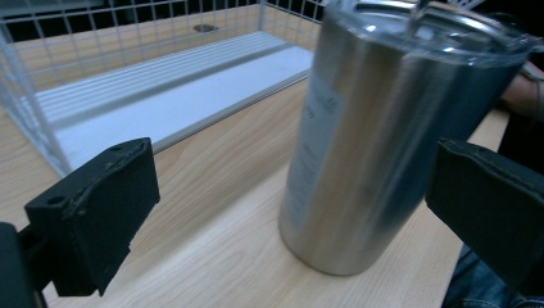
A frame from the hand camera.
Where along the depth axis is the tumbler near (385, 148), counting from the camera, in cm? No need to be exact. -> 13
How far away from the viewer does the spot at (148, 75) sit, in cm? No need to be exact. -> 35
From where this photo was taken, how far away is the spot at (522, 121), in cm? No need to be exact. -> 40
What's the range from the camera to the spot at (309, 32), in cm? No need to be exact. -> 56
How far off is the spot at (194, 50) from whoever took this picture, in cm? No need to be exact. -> 42
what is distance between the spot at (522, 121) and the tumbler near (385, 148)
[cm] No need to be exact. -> 41
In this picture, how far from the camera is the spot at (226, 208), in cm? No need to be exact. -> 23
